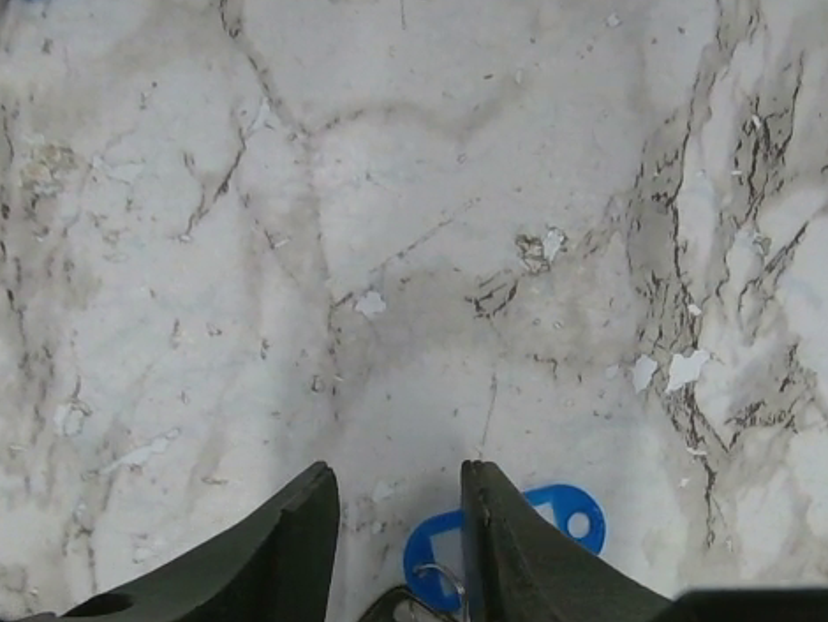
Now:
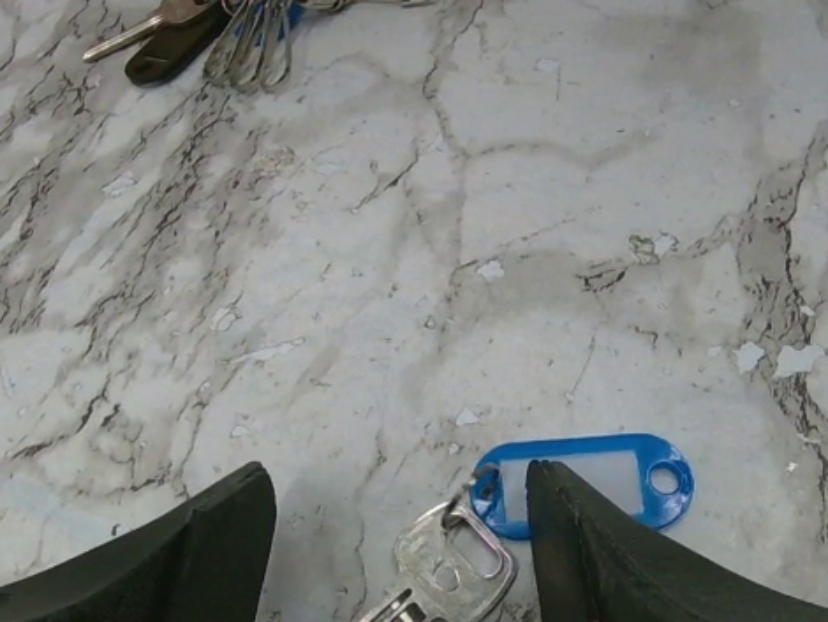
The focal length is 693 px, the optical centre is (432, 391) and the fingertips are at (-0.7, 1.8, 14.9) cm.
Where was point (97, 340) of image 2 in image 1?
out of view
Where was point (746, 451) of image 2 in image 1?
[645, 475]
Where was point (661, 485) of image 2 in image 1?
[577, 531]
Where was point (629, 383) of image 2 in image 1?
[536, 422]
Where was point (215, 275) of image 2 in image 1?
[34, 359]
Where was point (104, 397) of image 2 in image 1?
out of view
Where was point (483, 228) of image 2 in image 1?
[350, 245]
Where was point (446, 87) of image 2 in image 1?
[253, 12]
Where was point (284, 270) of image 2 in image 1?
[122, 339]
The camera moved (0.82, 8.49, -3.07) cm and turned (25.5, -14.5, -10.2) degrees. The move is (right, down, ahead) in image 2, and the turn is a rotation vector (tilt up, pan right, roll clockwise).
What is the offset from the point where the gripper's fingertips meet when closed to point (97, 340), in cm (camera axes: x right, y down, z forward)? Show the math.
Same point in image 1: out of view, so can't triangulate
Depth by eye: about 18.8 cm
Right of the camera = (x - centre x) * depth / focal length = (97 - 432) * 18.8 / 693 = -9.1 cm
Down from the camera = (y - centre y) * depth / focal length = (340 - 391) * 18.8 / 693 = -1.4 cm
Offset = (right, down, depth) - fingertips = (-9.1, -1.4, 18.8) - (-0.7, 1.8, 14.9) = (-8.4, -3.2, 3.9) cm
Is that point where the fingertips would close? no
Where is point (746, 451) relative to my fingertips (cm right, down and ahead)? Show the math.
Same point in image 1: (645, 475)
Lens distortion: small
Corrected for the turn = (645, 475) rotated by (-25.5, 14.5, 10.2) degrees = (872, 944)
Disparity in y = 944 - 451 = 493 px
Pixels from centre = 944 - 391 = 553 px
Depth = (focal length * move down - pixels from centre * move ahead) / disparity = (693 * 8.49 - 553 * (-3.07)) / 493 = (5883.57 - (-1697.71)) / 493 = 7581.28 / 493 = 15.4 cm
Right of the camera = (x - centre x) * depth / focal length = (746 - 432) * 15.4 / 693 = 7.0 cm
Down from the camera = (y - centre y) * depth / focal length = (451 - 391) * 15.4 / 693 = 1.3 cm
Offset = (right, down, depth) - fingertips = (7.0, 1.3, 15.4) - (-0.7, 1.8, 14.9) = (7.7, -0.5, 0.5) cm
Is that point where the fingertips would close? no
